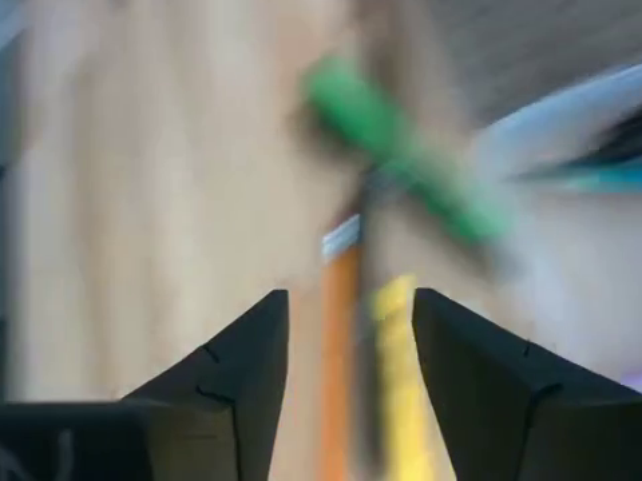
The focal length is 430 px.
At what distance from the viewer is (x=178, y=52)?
29.5cm

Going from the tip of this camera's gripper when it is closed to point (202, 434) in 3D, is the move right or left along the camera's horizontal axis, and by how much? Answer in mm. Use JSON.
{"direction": "left", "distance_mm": 23}

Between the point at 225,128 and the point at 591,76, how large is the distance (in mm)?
192

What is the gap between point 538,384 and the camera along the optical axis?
0.06 m

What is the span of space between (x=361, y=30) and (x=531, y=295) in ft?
0.54

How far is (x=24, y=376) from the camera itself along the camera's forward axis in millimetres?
292

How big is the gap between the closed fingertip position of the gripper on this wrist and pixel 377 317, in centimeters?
9.5

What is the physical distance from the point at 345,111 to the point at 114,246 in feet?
0.56

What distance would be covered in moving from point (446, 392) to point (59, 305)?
0.944 feet

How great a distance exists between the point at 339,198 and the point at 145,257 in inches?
5.14

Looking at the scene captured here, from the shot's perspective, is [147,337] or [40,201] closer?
[147,337]

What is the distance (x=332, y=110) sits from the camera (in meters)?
0.24

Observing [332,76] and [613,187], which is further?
[332,76]

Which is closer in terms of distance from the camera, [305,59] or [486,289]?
[486,289]

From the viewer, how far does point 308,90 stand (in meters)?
0.25

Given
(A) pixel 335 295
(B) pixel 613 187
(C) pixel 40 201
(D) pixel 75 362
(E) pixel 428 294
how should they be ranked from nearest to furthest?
(E) pixel 428 294, (B) pixel 613 187, (A) pixel 335 295, (D) pixel 75 362, (C) pixel 40 201

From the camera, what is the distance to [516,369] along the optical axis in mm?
66

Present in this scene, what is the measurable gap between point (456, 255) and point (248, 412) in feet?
0.50

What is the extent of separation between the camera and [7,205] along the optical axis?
13.35 inches

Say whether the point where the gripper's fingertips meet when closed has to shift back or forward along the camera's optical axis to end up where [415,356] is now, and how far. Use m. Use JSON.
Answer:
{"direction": "forward", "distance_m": 0.081}

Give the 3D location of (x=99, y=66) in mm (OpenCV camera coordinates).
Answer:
(-167, -132, 326)

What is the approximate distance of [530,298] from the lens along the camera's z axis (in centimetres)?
18.0

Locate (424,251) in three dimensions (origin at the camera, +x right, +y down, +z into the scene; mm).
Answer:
(48, 5, 202)

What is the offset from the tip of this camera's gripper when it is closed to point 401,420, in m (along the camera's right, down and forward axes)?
(0.024, 0.058, 0.076)

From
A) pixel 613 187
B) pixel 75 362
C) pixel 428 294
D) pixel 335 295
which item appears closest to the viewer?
pixel 428 294

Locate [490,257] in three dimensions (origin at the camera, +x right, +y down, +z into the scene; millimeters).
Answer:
(74, 7, 190)

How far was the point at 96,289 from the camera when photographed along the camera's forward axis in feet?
0.92
